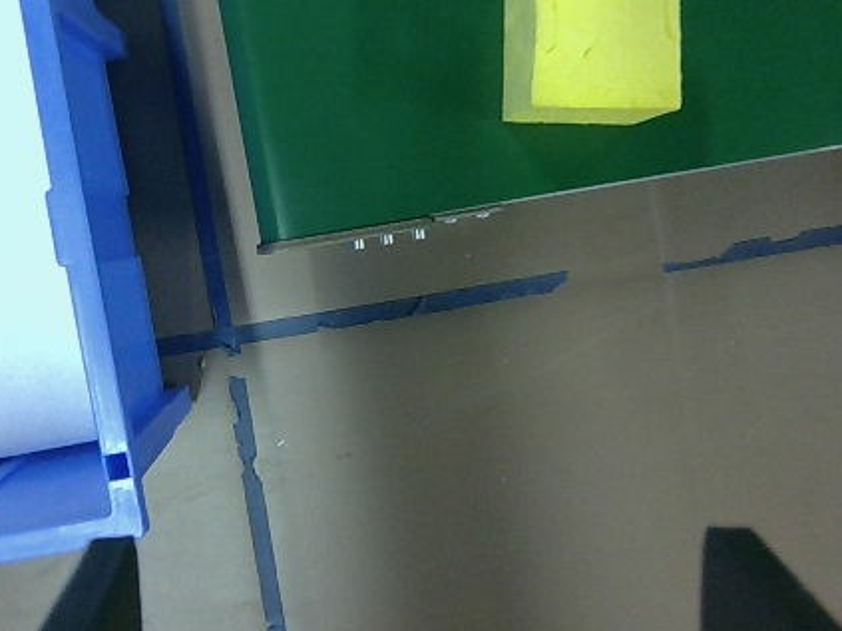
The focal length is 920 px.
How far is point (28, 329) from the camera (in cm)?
45.6
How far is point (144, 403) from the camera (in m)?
0.436
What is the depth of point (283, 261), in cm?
49.4
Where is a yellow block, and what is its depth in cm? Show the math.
Pixel: (590, 18)
Edges: (504, 36), (679, 39)
Size in pixels = √((679 − 504)² + (39 − 36)²) = 175 px
True size ≈ 7.5 cm
Distance from the camera = focal length × true size ÷ size in pixels = 920 × 7.5 ÷ 175 = 39.4 cm
